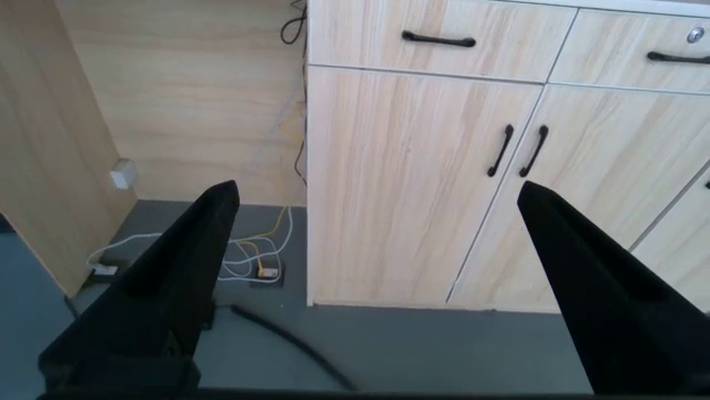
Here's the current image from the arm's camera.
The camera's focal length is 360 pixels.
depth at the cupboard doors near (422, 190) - 87 cm
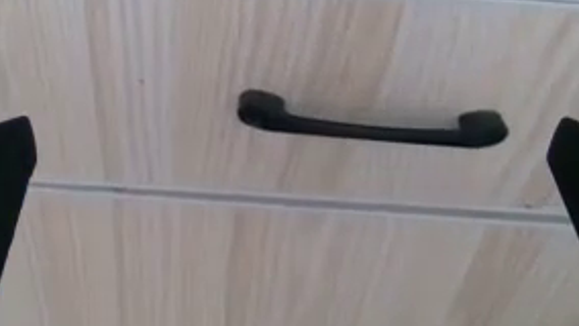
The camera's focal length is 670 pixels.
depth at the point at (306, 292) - 42 cm
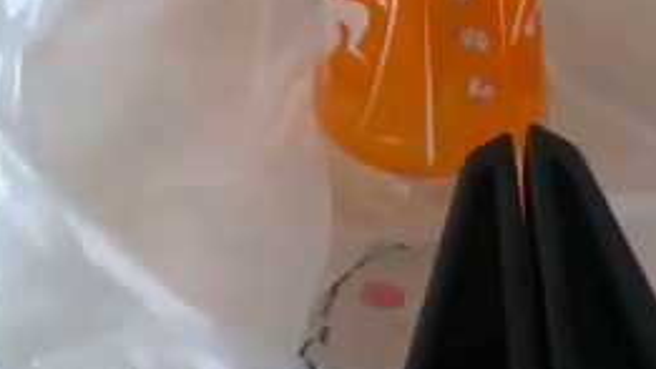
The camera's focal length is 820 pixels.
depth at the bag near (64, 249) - 14 cm
